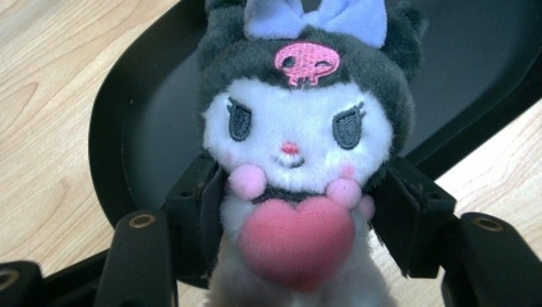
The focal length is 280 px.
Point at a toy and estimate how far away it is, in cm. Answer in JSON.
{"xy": [306, 105], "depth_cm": 6.6}
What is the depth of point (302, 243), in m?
0.064
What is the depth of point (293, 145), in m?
0.066
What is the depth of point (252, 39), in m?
0.076
